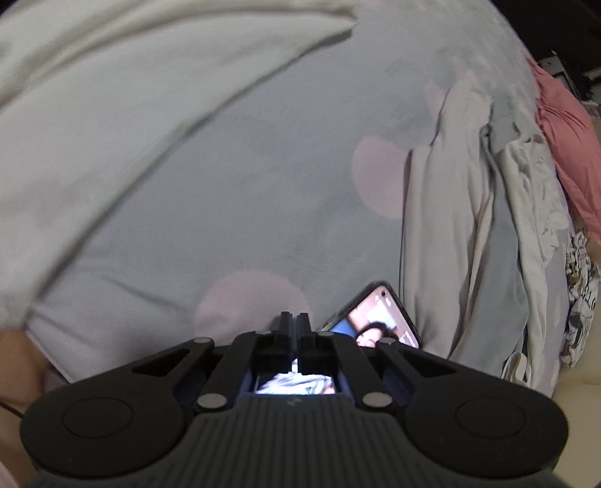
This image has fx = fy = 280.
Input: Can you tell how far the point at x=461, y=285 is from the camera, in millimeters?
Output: about 212 mm
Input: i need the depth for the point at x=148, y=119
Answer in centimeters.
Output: about 14.9 cm
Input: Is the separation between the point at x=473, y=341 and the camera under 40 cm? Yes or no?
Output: yes
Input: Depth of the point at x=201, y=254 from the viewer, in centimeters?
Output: about 16.2 cm
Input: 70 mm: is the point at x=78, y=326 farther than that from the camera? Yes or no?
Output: yes
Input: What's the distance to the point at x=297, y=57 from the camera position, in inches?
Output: about 7.8 in
